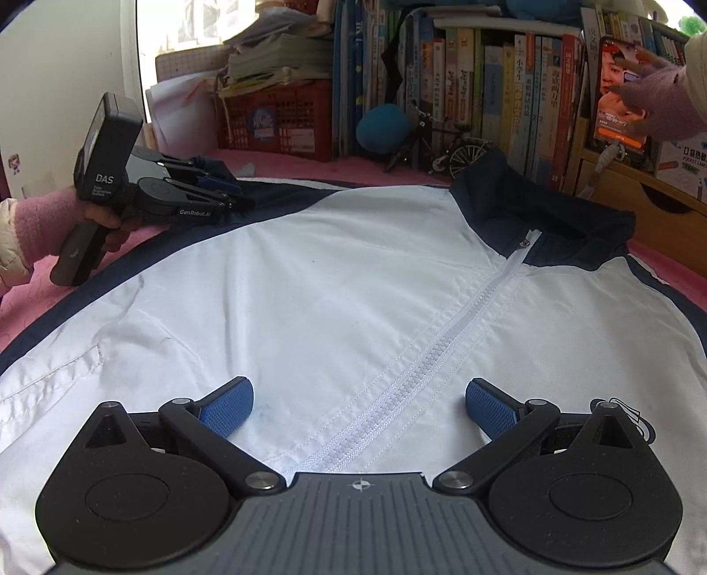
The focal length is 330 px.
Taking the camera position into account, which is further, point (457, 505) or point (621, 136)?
point (621, 136)

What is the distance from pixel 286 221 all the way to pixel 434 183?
219mm

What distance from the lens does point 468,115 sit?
386 millimetres

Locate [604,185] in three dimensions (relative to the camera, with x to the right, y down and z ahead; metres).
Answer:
(0.270, -0.132, 0.278)

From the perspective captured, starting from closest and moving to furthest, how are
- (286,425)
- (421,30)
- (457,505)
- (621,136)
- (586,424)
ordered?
(457,505) < (586,424) < (286,425) < (621,136) < (421,30)

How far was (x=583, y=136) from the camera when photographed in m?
0.280

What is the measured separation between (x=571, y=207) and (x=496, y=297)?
16.6 centimetres

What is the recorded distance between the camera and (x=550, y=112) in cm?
31.0

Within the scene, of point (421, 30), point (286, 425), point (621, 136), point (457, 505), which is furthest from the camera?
point (421, 30)

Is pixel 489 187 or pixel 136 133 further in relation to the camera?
pixel 489 187

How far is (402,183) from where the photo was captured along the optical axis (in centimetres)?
40.3

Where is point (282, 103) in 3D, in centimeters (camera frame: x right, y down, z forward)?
(-14.0, -35.6, 50.3)

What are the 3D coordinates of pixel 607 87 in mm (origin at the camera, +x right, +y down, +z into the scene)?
(292, -256, 245)

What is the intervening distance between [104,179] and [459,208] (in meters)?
0.291

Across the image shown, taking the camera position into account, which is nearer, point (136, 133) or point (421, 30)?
point (136, 133)

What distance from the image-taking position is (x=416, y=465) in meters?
0.121

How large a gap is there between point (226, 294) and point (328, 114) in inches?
15.62

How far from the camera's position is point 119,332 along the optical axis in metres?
0.159

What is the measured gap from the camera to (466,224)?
26.1 cm

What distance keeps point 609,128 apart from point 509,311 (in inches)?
11.70

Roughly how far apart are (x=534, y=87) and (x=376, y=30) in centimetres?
23.5

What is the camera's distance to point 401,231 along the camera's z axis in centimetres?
26.3

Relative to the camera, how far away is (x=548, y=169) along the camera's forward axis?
0.347 metres
